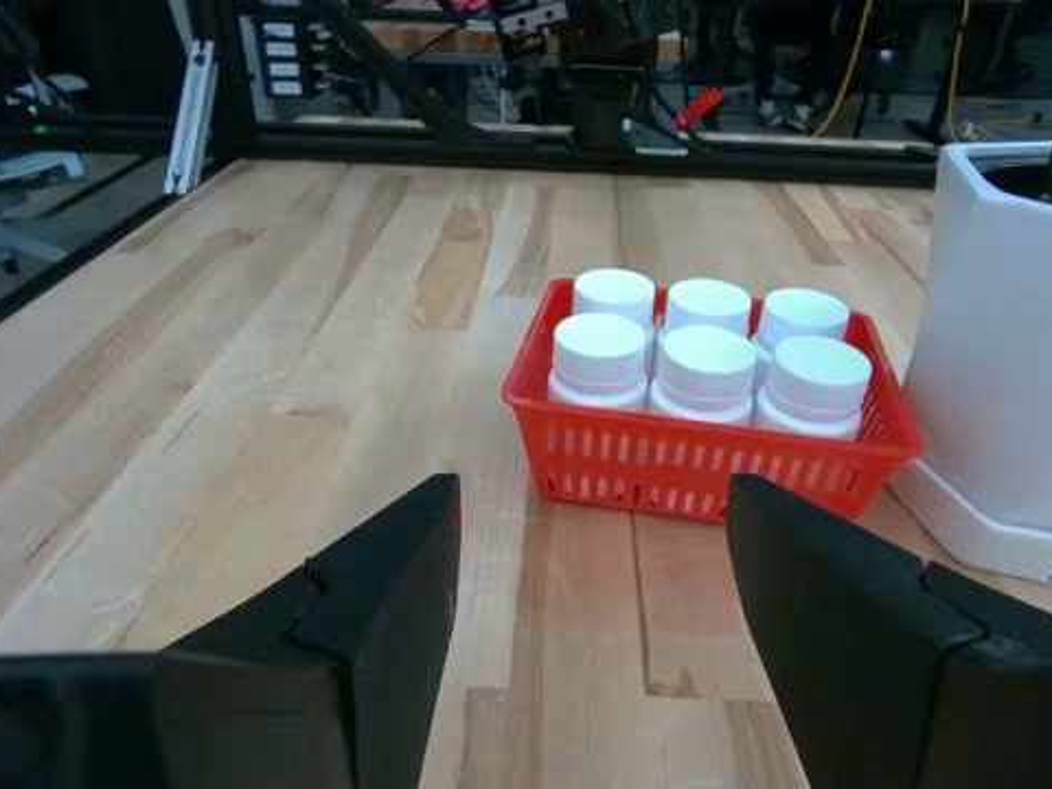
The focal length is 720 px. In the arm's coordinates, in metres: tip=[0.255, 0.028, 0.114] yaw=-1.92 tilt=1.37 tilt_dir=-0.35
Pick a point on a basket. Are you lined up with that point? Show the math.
Basket: at (691, 465)
Going straight down, the gripper lands: below the picture
Error right in the picture ~ 0.043 m
Error up in the picture ~ 0.132 m
Picture right, in the arm's axes = (cos(yaw), sin(yaw)) = (cos(-1.92), sin(-1.92)) = (-0.342, -0.940)
Picture up, in the arm's axes = (-sin(yaw), cos(yaw)) = (0.940, -0.342)
Move = error right * picture right + error up * picture up = 0.043 * (-0.342, -0.940) + 0.132 * (0.940, -0.342) = (0.109, -0.086) m
New position = tip + move = (0.255, 0.028) + (0.109, -0.086) = (0.364, -0.058) m
Distance to move = sqrt(0.109**2 + (-0.086)**2) = 0.139 m
Lined up (within 0.02 m)? 0.139 >= 0.02, so no
